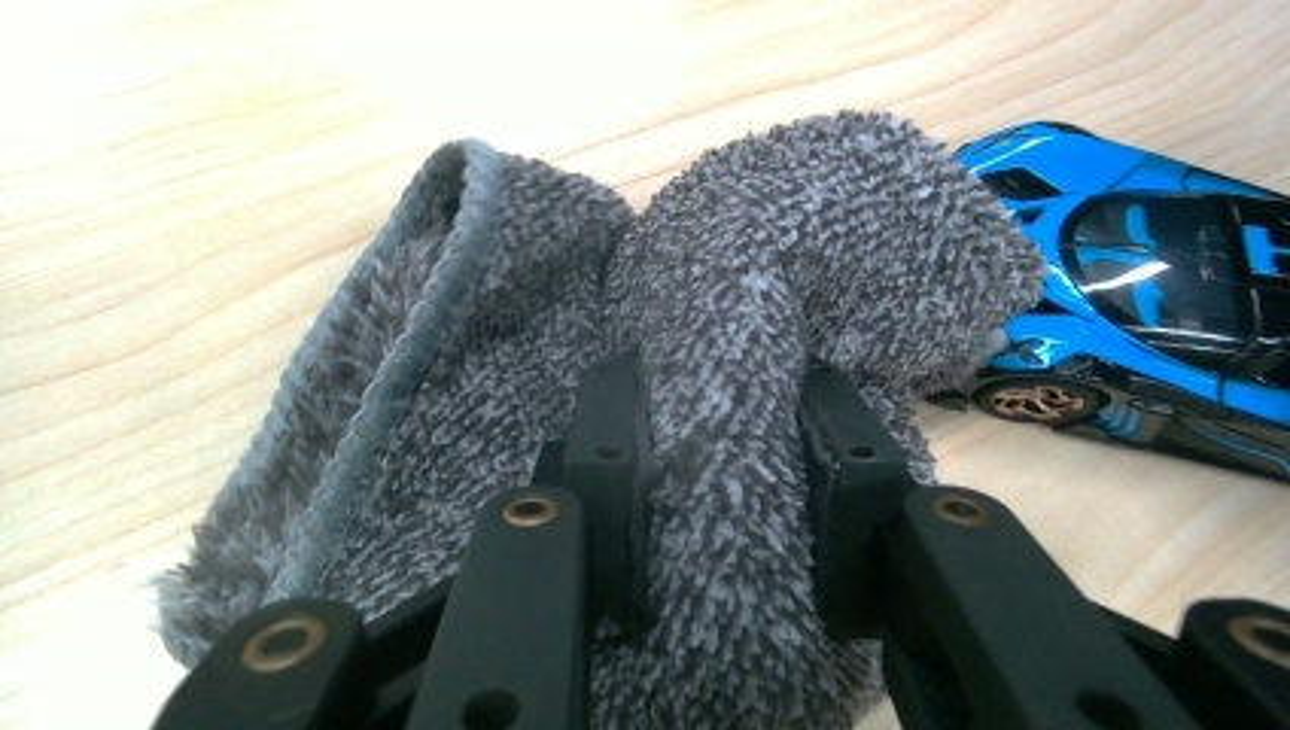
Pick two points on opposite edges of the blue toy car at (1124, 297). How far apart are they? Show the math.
Actual size ~ 6.6 cm
Edge pixels: (1124, 147), (1124, 439)
Apparent size = 439 - 147 = 292 px
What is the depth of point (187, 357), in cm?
13.1
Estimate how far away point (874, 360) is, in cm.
9.0
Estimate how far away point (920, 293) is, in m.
0.086
